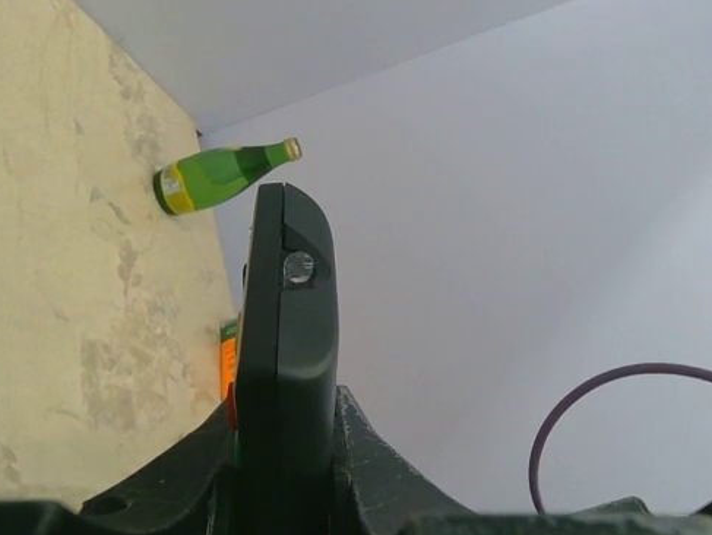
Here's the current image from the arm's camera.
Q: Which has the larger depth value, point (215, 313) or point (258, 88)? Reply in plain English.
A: In terms of distance to the camera, between point (215, 313) and point (258, 88) the larger belongs to point (258, 88).
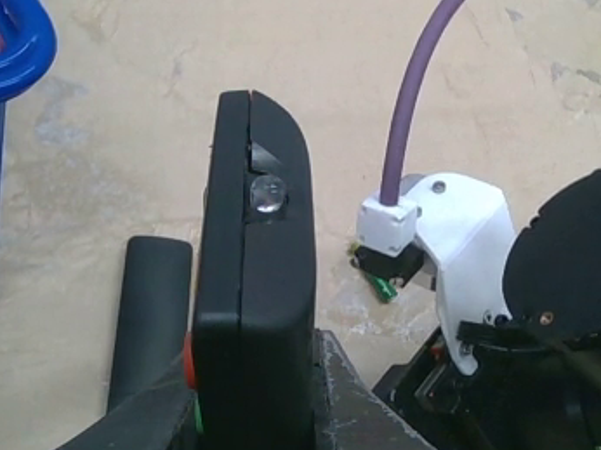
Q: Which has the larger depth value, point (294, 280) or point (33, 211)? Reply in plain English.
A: In terms of distance to the camera, between point (294, 280) and point (33, 211) the larger belongs to point (33, 211).
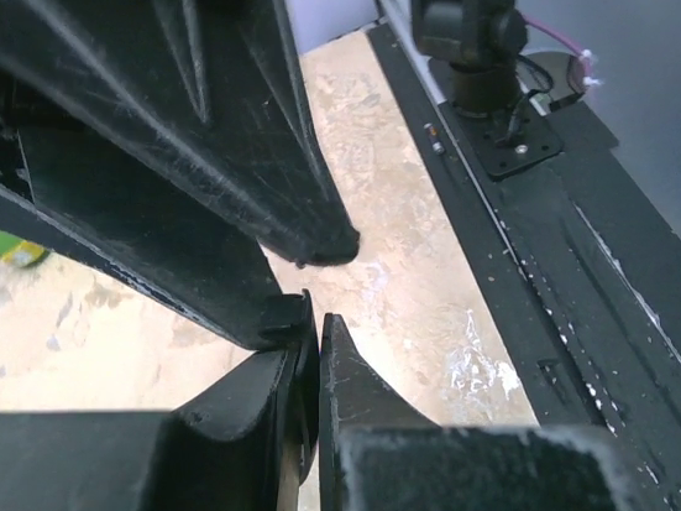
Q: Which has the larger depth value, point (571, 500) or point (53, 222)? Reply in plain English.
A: In terms of distance to the camera, between point (571, 500) and point (53, 222) the larger belongs to point (53, 222).
